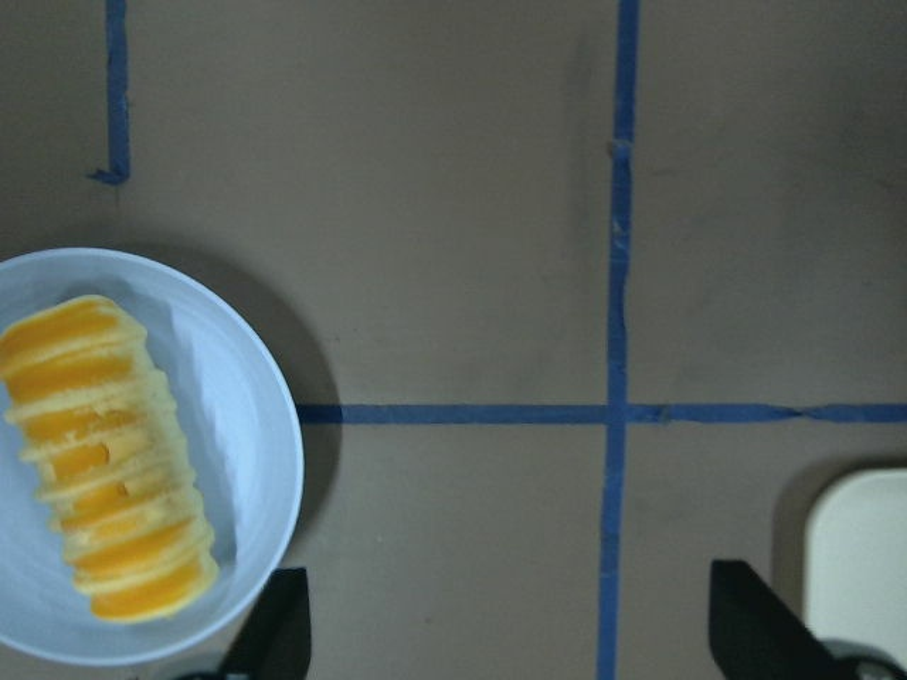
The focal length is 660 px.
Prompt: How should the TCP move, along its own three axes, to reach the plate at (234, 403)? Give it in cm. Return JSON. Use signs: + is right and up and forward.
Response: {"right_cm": -12.4, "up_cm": 0.7, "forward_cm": 17.2}

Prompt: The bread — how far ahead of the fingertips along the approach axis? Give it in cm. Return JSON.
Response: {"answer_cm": 13.2}

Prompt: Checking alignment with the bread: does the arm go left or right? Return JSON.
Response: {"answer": "left"}

